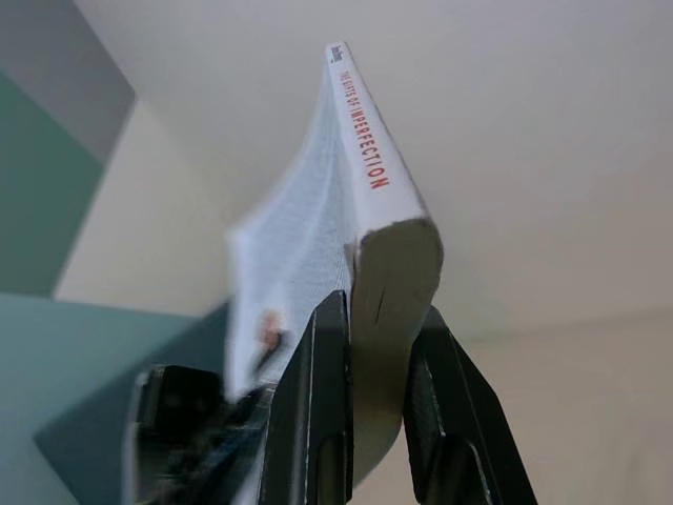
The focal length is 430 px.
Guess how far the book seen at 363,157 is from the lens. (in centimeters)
8.6 centimeters
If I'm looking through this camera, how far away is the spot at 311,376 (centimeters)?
7.0 centimeters
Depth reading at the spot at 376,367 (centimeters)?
7.9 centimeters
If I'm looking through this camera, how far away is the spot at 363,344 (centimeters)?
7.6 centimeters
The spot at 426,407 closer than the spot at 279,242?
Yes
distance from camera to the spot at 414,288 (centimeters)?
7.1 centimeters
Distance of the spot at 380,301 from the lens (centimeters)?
7.2 centimeters
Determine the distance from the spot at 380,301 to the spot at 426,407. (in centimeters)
1.9 centimeters
